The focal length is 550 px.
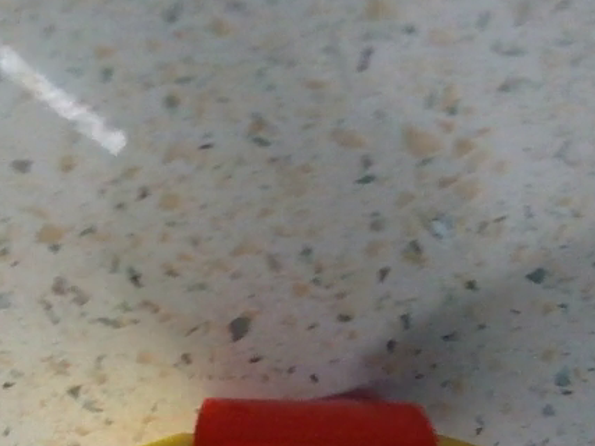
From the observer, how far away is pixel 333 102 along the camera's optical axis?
0.246 ft

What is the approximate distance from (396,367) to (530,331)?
0.92 inches

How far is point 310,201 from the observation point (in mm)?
81

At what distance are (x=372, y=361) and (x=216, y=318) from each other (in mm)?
28

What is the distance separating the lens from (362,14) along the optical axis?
0.232 ft

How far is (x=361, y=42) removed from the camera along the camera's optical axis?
72 mm

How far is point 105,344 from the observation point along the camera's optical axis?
0.295 feet

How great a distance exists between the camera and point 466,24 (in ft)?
0.23

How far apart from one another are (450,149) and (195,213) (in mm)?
38

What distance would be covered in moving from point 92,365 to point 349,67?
64 millimetres

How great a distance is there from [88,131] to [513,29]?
58mm

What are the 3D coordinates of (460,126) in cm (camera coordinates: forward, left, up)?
(7.7, -2.3, 1.3)

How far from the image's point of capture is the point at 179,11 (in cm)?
7.0

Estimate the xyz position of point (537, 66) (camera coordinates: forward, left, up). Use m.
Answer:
(0.074, -0.032, 0.021)

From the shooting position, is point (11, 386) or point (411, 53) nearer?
point (411, 53)

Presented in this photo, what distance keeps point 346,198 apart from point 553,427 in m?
0.06

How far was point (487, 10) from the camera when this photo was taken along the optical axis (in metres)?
0.07

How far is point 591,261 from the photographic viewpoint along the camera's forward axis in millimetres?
86

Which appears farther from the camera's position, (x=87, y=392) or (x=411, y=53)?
(x=87, y=392)

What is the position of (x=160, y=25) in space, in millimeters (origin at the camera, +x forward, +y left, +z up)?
(70, 17, 25)
